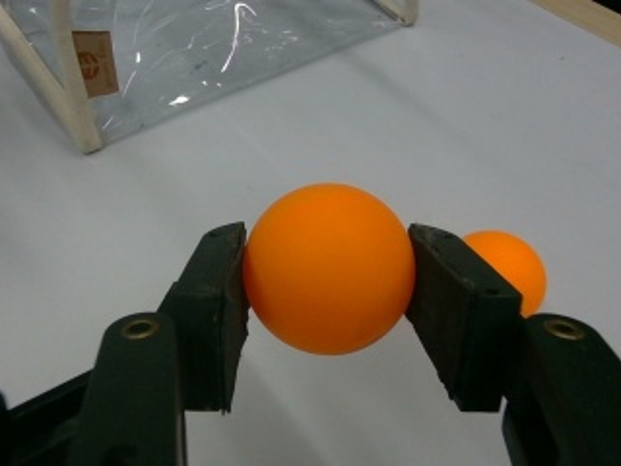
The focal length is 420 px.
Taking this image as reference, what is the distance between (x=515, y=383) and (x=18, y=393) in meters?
0.17

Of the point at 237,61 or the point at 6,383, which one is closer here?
the point at 6,383

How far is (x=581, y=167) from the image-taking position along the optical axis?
9.59 inches

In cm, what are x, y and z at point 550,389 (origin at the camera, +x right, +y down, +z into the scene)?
(3.2, 2.1, 5.8)

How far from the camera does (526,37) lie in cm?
31.7

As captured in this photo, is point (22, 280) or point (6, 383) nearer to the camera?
point (6, 383)

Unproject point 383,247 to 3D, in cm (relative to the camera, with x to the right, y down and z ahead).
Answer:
(1.3, 0.3, 7.4)

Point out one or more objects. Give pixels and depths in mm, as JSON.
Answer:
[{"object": "ball", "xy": [328, 266], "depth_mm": 69}]

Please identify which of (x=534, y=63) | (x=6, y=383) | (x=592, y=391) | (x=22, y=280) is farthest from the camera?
(x=534, y=63)

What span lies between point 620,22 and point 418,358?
390 millimetres

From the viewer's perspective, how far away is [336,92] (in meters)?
0.27

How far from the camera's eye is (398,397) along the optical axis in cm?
16.5

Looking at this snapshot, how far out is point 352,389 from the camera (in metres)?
0.17

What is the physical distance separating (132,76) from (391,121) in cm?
16.2

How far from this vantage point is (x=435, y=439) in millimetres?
157

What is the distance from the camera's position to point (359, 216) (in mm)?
75

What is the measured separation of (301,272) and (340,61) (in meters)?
0.25

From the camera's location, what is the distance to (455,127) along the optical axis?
255mm
